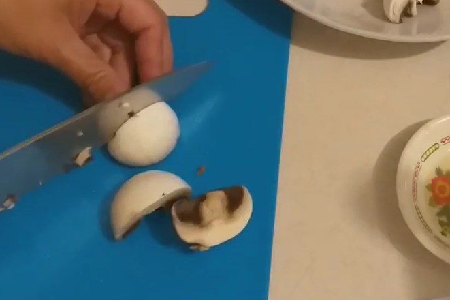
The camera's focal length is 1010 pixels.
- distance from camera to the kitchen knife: 0.63 m.
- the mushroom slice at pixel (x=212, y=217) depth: 0.61 m.
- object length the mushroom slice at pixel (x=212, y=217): 0.05 m.
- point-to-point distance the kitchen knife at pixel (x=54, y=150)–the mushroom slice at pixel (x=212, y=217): 0.11 m.
